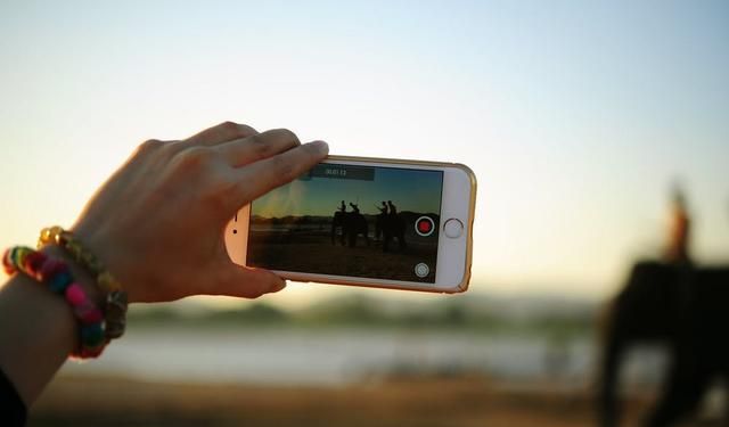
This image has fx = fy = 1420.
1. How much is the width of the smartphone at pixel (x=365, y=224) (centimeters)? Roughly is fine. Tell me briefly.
The smartphone at pixel (x=365, y=224) measures 7 cm across.
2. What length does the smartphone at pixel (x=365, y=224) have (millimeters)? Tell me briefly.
At its longest, the smartphone at pixel (x=365, y=224) measures roughly 132 mm.
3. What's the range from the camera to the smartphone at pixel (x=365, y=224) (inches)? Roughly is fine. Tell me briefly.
The smartphone at pixel (x=365, y=224) appears at a camera distance of 30 in.
